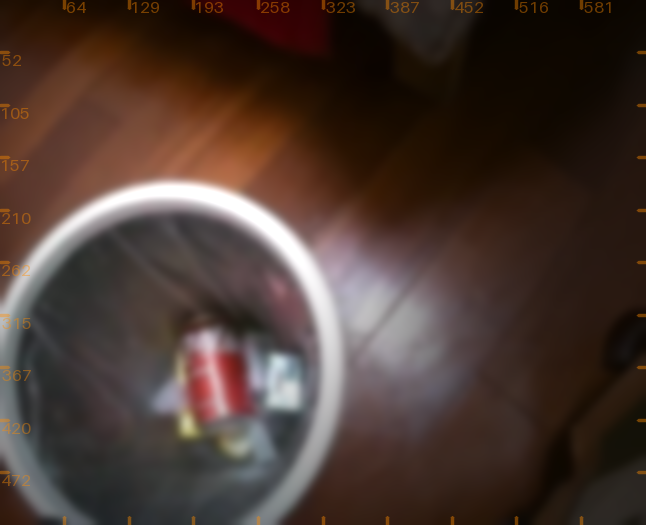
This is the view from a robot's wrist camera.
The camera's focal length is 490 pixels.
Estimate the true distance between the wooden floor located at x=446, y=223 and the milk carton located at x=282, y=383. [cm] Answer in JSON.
{"value_cm": 28.9}
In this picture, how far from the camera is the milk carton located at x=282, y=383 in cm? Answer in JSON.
{"value_cm": 39.1}
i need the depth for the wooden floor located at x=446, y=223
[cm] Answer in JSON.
{"value_cm": 56.7}
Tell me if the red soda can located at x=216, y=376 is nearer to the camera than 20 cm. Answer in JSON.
{"value": false}
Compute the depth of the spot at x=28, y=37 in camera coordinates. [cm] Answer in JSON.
{"value_cm": 77.4}
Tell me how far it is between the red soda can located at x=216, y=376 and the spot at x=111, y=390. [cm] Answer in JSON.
{"value_cm": 9.8}
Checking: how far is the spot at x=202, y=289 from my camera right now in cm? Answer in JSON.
{"value_cm": 41.6}
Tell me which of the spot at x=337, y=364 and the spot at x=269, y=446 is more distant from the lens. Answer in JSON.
{"value": "spot at x=269, y=446"}
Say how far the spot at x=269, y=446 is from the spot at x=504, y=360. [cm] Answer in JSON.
{"value_cm": 27.0}
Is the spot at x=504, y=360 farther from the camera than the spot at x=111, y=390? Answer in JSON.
{"value": true}
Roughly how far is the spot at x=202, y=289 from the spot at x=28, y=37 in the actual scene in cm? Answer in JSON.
{"value_cm": 75.6}
